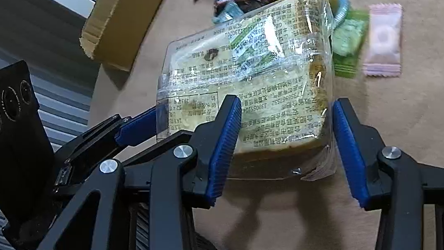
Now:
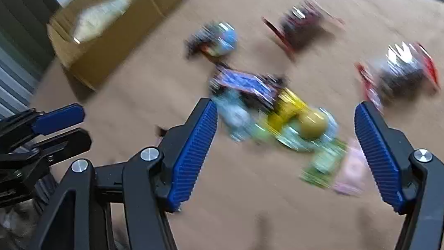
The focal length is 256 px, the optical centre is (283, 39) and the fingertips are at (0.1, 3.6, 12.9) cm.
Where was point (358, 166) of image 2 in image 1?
[387, 34]
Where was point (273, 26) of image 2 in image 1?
out of view
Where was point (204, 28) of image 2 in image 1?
out of view
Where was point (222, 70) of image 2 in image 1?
out of view
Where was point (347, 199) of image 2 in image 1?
[383, 83]
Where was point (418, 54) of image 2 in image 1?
out of view
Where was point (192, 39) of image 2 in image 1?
out of view
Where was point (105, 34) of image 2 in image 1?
[117, 12]
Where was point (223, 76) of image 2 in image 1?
out of view
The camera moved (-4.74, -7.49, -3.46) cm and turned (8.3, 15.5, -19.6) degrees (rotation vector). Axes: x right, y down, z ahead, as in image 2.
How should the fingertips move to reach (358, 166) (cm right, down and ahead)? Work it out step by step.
In image 1: (387, 34)
Lens distortion: too large to triangulate
Estimated depth ≈ 19.6 cm
Right of the camera ≈ 6.5 cm
Down from the camera ≈ 11.1 cm
Offset = (right, down, depth) - fingertips = (6.5, 11.1, 19.6) - (0.1, 3.6, 12.9) = (6.4, 7.5, 6.7) cm
Is that point where the fingertips would close? no
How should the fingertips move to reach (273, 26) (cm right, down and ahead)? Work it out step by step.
In image 1: out of view, so can't triangulate
Estimated depth ≈ 27.7 cm
Right of the camera = (x - centre x) · depth / focal length = (273 - 283) · 27.7 / 256 = -1.1 cm
Down from the camera = (y - centre y) · depth / focal length = (26 - 39) · 27.7 / 256 = -1.4 cm
Offset = (right, down, depth) - fingertips = (-1.1, -1.4, 27.7) - (0.1, 3.6, 12.9) = (-1.2, -5.0, 14.8) cm
Is that point where the fingertips would close? no
